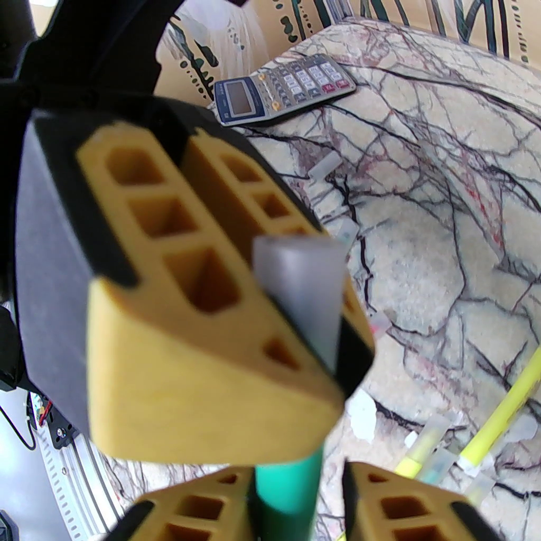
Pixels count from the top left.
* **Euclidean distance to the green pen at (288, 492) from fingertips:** 0.025 metres
